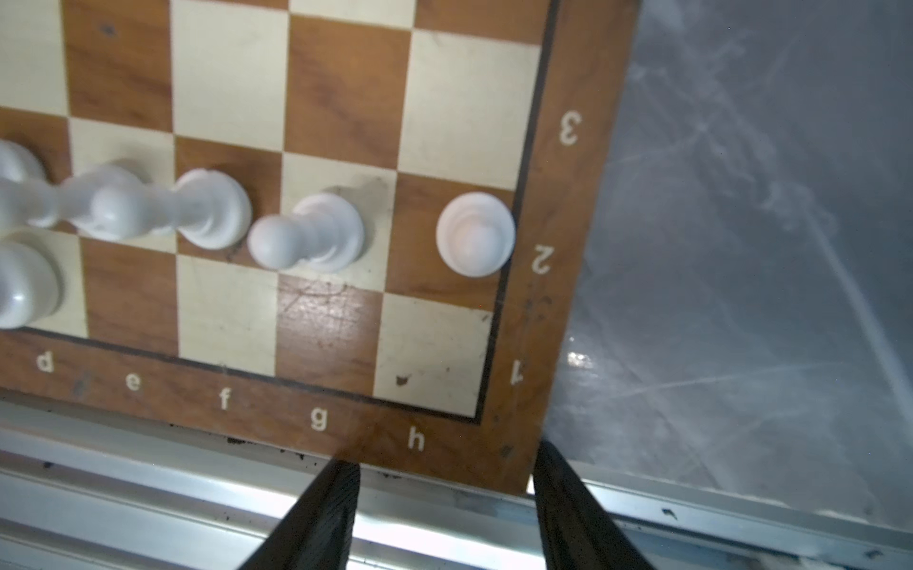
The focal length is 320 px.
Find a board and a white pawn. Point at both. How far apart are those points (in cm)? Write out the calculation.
Board: pixel (394, 103), depth ≈ 6.9 cm
White pawn: pixel (477, 230), depth ≈ 6.3 cm
Offset across the image ≈ 3.1 cm
Depth offset = 6.9 − 6.3 = 0.6 cm
Distance = √(offset across the image² + depth offset²) = √(3.1² + 0.6²) = 3.2 cm
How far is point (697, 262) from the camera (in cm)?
8.2
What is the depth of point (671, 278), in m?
0.083
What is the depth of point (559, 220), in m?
0.070
